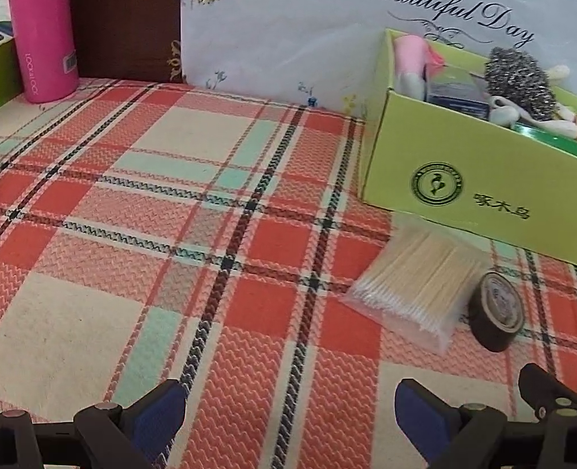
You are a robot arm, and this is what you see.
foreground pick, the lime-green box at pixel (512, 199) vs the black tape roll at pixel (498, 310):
The black tape roll.
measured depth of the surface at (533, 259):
283 millimeters.
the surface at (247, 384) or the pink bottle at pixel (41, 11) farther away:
The pink bottle at pixel (41, 11).
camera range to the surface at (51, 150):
304 millimeters.
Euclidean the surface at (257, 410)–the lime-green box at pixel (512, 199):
215 millimeters.
